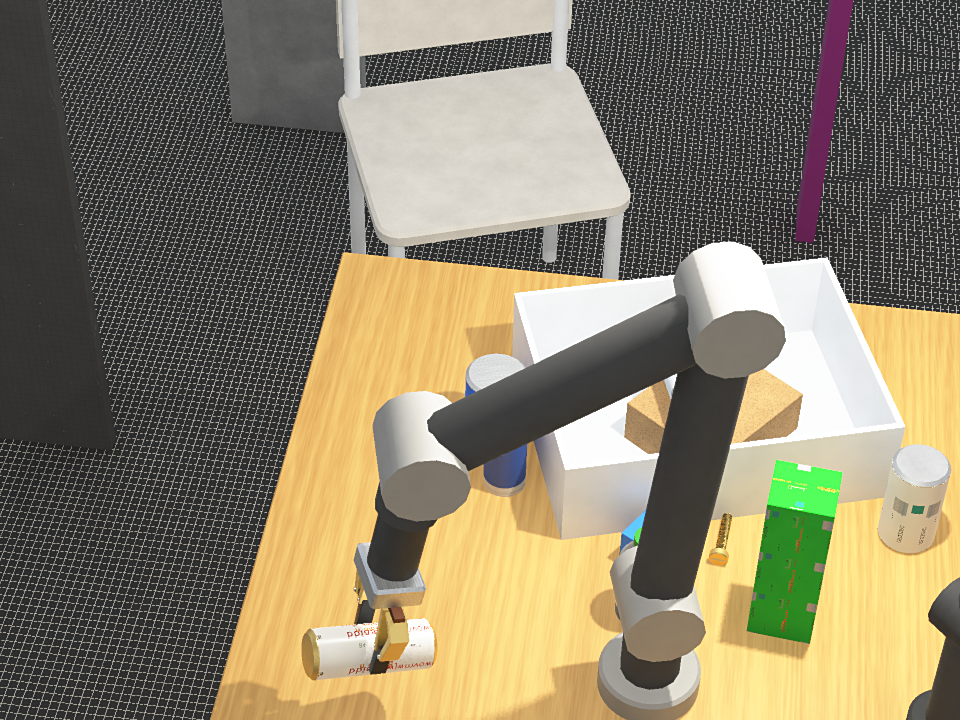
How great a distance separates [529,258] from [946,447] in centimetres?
164.5

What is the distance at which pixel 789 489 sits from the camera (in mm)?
2168

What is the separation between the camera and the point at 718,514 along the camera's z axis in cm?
241.5

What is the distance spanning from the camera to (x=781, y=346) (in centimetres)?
184.3

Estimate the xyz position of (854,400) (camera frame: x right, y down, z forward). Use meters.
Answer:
(0.458, 0.050, 2.515)

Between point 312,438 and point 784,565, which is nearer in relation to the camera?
point 784,565

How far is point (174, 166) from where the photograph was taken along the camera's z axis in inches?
167.37

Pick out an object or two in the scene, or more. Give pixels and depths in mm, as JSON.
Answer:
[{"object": "box", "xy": [793, 550], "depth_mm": 2192}]

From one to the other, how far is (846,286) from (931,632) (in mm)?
1775

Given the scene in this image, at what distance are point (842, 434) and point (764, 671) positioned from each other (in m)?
0.29

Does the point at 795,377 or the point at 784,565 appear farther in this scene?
the point at 795,377

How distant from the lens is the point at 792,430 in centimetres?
251.8

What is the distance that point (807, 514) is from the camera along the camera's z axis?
2149 mm

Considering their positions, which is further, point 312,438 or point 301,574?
point 312,438

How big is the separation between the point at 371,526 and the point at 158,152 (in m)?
2.05

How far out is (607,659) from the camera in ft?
7.31

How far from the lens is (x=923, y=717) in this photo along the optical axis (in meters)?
2.18

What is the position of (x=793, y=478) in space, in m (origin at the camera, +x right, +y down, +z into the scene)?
(0.332, 0.126, 2.180)
